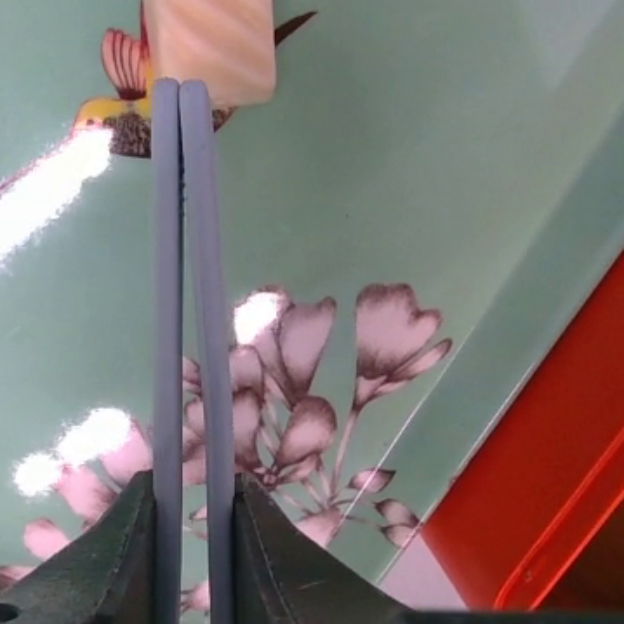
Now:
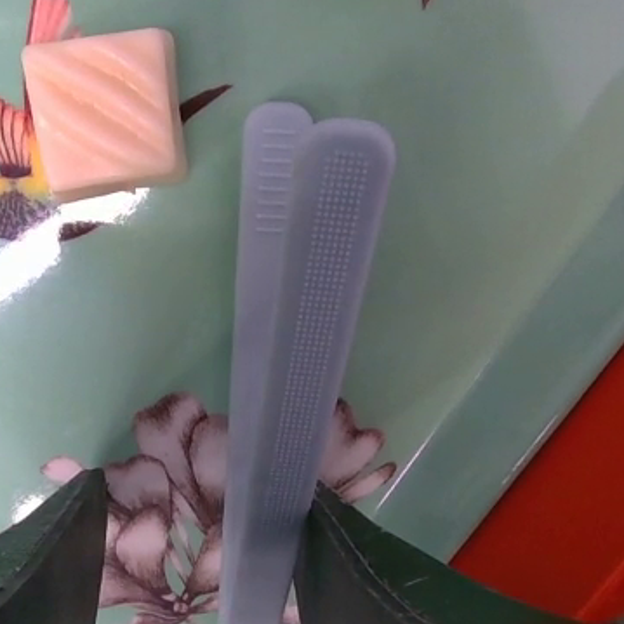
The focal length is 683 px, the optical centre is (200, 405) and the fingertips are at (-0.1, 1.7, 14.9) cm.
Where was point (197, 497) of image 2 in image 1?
[285, 378]
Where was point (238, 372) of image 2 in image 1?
[322, 265]
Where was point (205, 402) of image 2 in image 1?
[293, 293]
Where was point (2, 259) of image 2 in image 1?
[120, 174]
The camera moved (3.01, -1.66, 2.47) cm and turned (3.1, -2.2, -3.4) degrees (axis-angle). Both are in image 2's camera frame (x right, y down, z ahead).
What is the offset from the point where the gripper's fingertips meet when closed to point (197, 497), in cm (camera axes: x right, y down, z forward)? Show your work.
In image 1: (285, 378)
Lens distortion: small
Without the rotation = (285, 378) rotated by (-3.1, 2.2, 3.4) degrees = (312, 421)
Shift in x = 312 - 197 = 115 px
Pixels from centre = 312 - 200 = 112 px
Depth = (focal length * move right - pixels from centre * move ahead) / shift = (683 * 3.01 - 112 * 2.47) / 115 = (2055.83 - 276.64) / 115 = 1779.19 / 115 = 15.5 cm
Right of the camera = (x - centre x) * depth / focal length = (197 - 200) * 15.5 / 683 = -0.1 cm
Down from the camera = (y - centre y) * depth / focal length = (497 - 405) * 15.5 / 683 = 2.1 cm
From the fingertips = (right, down, depth) - fingertips = (-0.1, 2.1, 15.5) - (-0.1, 1.7, 14.9) = (0.0, 0.4, 0.6) cm
Is that point where the fingertips would close? yes
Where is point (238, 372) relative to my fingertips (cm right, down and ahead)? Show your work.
In image 1: (322, 265)
Lens distortion: small
Without the rotation = (322, 265) rotated by (-3.1, 2.2, 3.4) degrees = (355, 310)
Shift in x = 355 - 238 = 117 px
Pixels from centre = 355 - 200 = 155 px
Depth = (focal length * move right - pixels from centre * move ahead) / shift = (683 * 3.01 - 155 * 2.47) / 117 = (2055.83 - 382.85) / 117 = 1672.98 / 117 = 14.3 cm
Right of the camera = (x - centre x) * depth / focal length = (238 - 200) * 14.3 / 683 = 0.8 cm
Down from the camera = (y - centre y) * depth / focal length = (372 - 405) * 14.3 / 683 = -0.7 cm
From the fingertips = (right, down, depth) - fingertips = (0.8, -0.7, 14.3) - (-0.1, 1.7, 14.9) = (0.9, -2.4, -0.6) cm
Is that point where the fingertips would close? no
